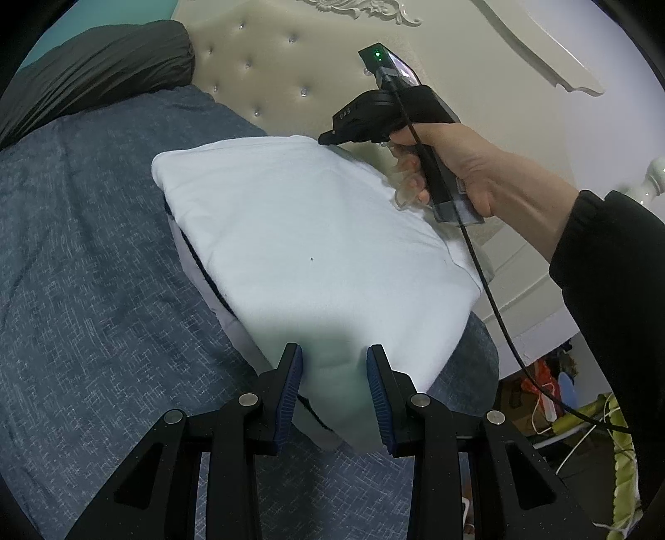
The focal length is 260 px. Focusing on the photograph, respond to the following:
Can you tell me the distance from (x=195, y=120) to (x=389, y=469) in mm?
665

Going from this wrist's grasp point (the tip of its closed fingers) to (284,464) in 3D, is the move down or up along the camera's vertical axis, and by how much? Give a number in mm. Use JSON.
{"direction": "down", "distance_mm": 123}

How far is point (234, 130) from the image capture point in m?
0.427

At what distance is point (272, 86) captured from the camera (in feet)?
1.305

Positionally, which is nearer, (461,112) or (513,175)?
(513,175)

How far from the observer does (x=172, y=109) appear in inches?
15.41

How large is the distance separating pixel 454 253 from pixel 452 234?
23 millimetres

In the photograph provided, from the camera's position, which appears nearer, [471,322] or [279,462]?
[279,462]

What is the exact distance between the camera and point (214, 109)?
0.445 meters

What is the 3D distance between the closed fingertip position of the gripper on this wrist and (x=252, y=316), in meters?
0.048

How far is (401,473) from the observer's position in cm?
20.5

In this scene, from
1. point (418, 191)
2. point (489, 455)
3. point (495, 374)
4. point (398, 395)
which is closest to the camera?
point (489, 455)

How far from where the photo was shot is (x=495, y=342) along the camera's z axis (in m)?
0.442

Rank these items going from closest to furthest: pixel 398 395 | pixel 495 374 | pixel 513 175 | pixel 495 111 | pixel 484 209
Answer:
pixel 398 395, pixel 513 175, pixel 484 209, pixel 495 111, pixel 495 374

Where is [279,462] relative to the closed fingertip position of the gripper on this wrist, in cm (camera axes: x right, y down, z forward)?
(-4.7, 12.2, 4.6)

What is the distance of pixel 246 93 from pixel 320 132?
0.227m

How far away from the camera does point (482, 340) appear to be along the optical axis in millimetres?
400

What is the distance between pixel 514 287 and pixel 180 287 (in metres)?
0.513

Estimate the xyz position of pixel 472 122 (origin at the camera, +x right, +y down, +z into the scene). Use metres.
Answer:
(0.212, -0.245, 0.294)

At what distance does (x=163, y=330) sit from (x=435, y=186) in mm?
272

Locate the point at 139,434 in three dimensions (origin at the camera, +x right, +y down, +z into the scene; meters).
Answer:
(-0.155, 0.122, 0.131)

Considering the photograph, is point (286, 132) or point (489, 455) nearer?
point (489, 455)

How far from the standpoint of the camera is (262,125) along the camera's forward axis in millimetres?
459

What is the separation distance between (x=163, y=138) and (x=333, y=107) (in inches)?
12.55

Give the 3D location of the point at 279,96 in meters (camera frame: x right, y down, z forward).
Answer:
(-0.109, -0.371, 0.406)

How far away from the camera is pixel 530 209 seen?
0.439ft

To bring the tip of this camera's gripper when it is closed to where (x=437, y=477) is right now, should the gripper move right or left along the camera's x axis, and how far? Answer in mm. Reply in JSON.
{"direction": "right", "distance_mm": 24}
